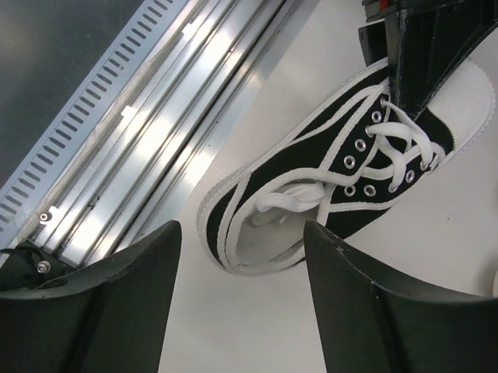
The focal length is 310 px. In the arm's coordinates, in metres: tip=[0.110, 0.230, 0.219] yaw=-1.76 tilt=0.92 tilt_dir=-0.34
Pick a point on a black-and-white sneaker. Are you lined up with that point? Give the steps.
Black-and-white sneaker: at (350, 161)
Going straight down, the gripper lands at: (230, 224)
Gap right in the image ≈ 0.077 m
Gap up in the image ≈ 0.040 m
Image right, in the arm's axes = (cos(yaw), sin(yaw)) = (cos(-1.76), sin(-1.76)) = (-0.188, -0.982)
Image up, in the arm's axes = (-sin(yaw), cos(yaw)) = (0.982, -0.188)
Move = gap right · image right + gap up · image up = 0.077 · (-0.188, -0.982) + 0.040 · (0.982, -0.188) = (0.025, -0.083) m
Target = tip + move = (0.110, 0.230) + (0.025, -0.083) = (0.135, 0.147) m
Length of the move = √(0.025² + (-0.083)²) = 0.087 m
Lined up (within 0.02 m)? 0.087 ≥ 0.02, so no
